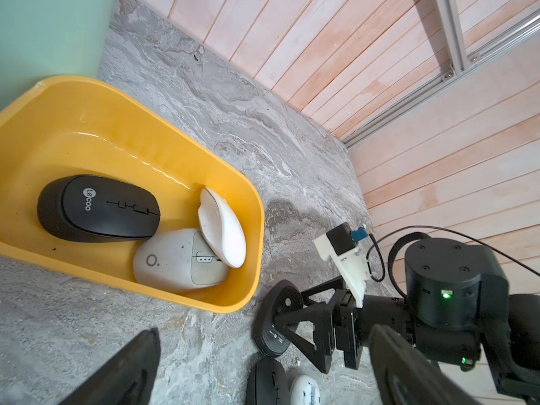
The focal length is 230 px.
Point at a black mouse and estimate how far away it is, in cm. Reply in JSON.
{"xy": [89, 207], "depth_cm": 19.8}
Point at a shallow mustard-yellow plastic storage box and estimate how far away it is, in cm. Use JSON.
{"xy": [73, 128], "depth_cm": 23.7}
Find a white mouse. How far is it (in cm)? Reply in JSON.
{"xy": [177, 265], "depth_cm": 22.9}
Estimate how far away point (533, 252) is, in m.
0.525
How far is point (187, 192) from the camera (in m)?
0.309
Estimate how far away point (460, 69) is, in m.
0.589
